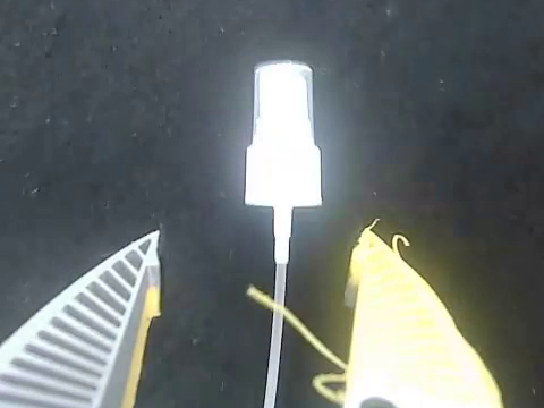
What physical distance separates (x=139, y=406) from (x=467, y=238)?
0.390 ft

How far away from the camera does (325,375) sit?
0.174 metres

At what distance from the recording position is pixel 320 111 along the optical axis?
166mm

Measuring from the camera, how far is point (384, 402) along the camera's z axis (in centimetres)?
8.2

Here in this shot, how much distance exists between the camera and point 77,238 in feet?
0.538

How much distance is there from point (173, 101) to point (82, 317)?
85 mm

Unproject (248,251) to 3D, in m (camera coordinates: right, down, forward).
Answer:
(-0.008, 0.015, 0.168)

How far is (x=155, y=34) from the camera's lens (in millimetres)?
160

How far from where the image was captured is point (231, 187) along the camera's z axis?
166 millimetres

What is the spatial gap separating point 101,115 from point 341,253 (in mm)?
90

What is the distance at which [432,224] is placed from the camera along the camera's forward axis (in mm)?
172

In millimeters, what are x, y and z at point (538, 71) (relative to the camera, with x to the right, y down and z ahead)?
(84, -42, 171)

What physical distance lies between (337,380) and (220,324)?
1.65 inches

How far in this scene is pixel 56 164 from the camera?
161mm

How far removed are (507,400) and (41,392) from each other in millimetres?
152

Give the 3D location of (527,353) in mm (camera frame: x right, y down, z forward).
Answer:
(81, 47, 177)

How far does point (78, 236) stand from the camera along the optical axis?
16.4 centimetres

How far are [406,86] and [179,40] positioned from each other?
0.074 m
